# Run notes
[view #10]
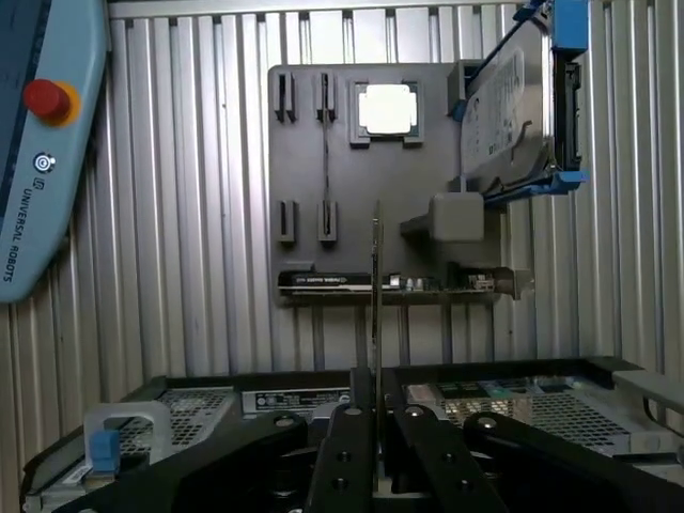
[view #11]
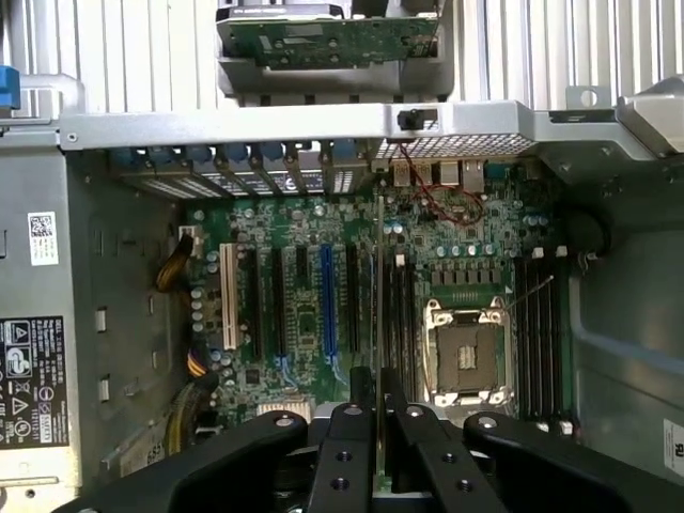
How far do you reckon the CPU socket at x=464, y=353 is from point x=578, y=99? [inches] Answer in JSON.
{"answer_in": 8.4}
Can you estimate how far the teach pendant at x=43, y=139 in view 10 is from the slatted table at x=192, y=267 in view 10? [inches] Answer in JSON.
{"answer_in": 6.2}
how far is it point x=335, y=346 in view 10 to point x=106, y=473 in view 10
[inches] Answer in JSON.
{"answer_in": 8.1}
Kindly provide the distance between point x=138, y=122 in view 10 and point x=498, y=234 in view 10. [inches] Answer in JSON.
{"answer_in": 13.6}
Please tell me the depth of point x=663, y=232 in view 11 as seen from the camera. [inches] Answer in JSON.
{"answer_in": 10.0}
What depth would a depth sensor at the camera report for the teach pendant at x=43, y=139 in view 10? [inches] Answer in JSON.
{"answer_in": 13.5}
